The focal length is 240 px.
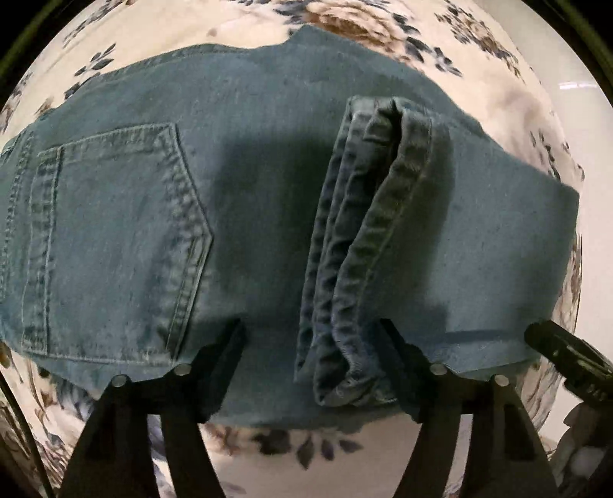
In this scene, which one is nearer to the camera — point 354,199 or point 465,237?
point 354,199

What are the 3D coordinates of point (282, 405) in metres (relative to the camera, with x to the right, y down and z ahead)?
(-0.014, 0.083, 0.117)

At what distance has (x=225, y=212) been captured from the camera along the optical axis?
0.113 meters

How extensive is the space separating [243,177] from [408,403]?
0.125m

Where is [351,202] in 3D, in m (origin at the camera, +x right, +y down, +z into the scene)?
(0.020, -0.026, 0.103)

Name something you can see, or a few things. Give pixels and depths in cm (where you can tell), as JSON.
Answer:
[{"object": "stacked leg hems", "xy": [356, 249], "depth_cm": 9.9}, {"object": "floral blanket", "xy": [383, 22]}]

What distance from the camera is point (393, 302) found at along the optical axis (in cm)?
12.1

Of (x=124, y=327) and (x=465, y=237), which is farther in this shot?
(x=465, y=237)

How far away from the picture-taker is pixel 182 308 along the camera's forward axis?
0.110 meters

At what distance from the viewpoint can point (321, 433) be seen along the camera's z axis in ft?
0.386

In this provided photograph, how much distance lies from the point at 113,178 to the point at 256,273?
109mm

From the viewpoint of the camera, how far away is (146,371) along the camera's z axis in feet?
0.343

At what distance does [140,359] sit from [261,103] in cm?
16.7

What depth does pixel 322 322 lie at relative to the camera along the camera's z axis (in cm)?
10.8

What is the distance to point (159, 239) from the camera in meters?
0.108

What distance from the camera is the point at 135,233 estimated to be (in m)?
0.105

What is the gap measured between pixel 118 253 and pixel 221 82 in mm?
121
